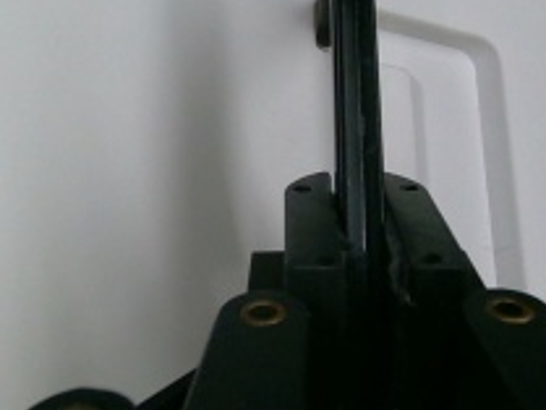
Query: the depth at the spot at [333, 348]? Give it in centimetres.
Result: 7.9 cm
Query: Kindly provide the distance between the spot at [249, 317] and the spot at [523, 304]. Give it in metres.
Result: 0.035 m
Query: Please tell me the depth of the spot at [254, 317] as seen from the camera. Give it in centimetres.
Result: 7.3 cm
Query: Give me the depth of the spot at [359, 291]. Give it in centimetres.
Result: 8.7 cm
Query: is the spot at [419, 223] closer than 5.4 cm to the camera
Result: nope
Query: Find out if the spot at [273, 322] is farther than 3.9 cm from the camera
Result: yep
